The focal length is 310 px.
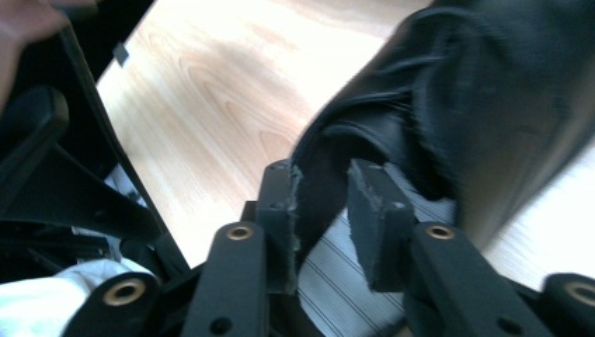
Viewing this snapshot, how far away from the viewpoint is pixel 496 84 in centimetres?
10.8

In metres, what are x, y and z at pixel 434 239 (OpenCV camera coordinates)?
(0.031, 0.016, 0.068)

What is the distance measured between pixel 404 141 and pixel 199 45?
12.99 inches

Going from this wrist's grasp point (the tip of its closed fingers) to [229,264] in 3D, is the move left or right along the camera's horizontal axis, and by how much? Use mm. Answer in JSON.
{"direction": "left", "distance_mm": 22}

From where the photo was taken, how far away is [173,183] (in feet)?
0.996

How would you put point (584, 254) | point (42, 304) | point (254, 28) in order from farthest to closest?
point (254, 28) > point (42, 304) > point (584, 254)

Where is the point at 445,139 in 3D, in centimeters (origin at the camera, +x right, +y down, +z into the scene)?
(4.1, -0.8, 8.3)

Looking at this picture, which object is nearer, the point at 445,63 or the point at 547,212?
the point at 445,63

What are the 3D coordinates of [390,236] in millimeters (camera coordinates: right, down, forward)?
(24, 17, 76)

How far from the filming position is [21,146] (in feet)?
0.974

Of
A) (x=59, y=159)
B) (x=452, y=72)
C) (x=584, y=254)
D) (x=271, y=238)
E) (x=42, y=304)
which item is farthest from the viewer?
(x=59, y=159)

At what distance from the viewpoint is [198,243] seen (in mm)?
264

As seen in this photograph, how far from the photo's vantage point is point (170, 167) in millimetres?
313

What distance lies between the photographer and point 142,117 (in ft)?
1.205

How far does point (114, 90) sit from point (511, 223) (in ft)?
1.548

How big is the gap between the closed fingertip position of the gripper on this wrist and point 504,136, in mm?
71

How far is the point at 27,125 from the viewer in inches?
12.04

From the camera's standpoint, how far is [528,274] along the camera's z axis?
0.152m

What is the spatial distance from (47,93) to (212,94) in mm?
179

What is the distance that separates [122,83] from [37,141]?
14.6 centimetres

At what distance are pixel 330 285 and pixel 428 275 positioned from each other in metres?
0.149

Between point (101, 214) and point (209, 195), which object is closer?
point (209, 195)

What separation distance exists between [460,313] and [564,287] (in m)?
0.024

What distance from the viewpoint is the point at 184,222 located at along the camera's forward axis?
0.280 m

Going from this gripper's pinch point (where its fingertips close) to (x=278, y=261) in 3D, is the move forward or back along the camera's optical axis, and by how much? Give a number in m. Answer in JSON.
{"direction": "back", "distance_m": 0.035}

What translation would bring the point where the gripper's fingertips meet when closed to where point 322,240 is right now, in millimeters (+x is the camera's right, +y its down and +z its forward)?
(9, 43, 97)

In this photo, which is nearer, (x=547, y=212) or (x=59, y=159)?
(x=547, y=212)
